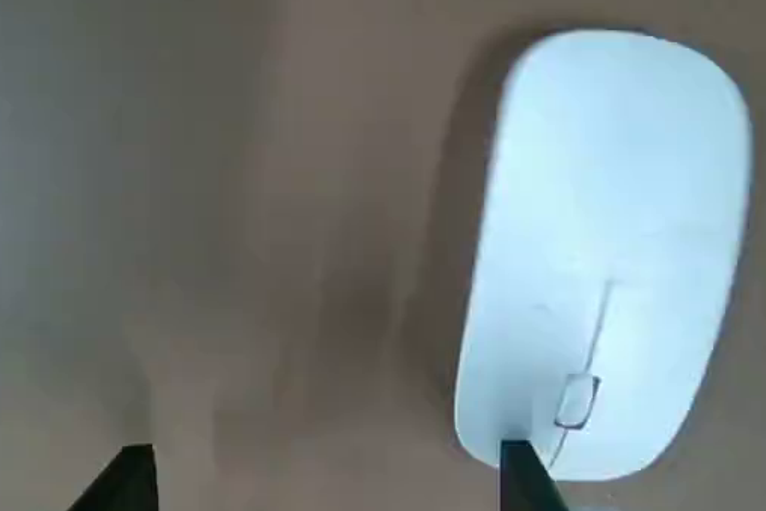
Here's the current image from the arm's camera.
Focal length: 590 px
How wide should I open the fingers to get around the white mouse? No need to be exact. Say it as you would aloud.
Six centimetres
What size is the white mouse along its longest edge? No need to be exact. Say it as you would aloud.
Eleven centimetres
